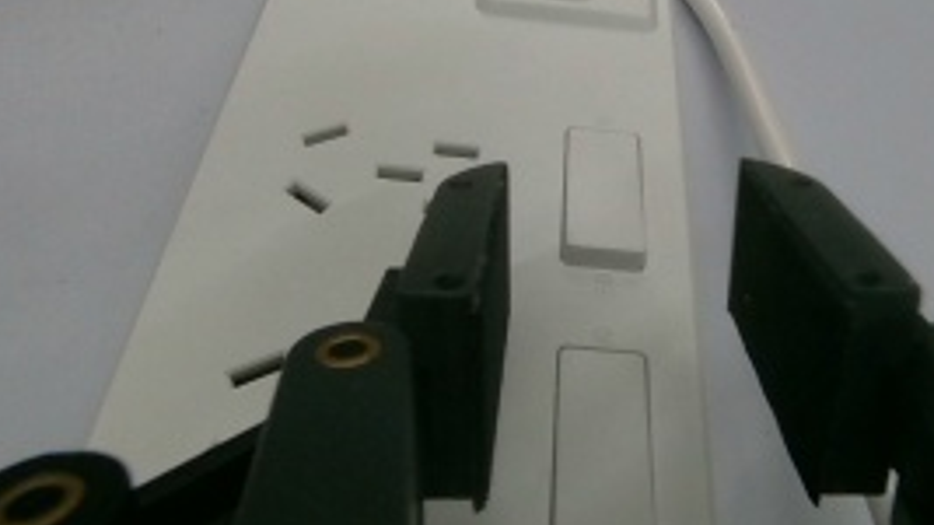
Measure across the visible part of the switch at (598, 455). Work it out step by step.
True span ≈ 1.4 cm
Edges: (554, 455), (652, 455)
Span in pixels = 652 − 554 = 98 px
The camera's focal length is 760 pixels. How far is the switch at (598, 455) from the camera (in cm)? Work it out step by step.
Depth = focal length × true span / span in pixels = 760 × 1.4 / 98 = 10.9 cm
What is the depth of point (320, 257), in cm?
12.0
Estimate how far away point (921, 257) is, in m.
0.165
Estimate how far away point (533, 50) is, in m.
0.153
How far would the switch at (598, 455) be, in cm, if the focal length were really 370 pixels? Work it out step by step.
Depth = focal length × true span / span in pixels = 370 × 1.4 / 98 = 5.3 cm
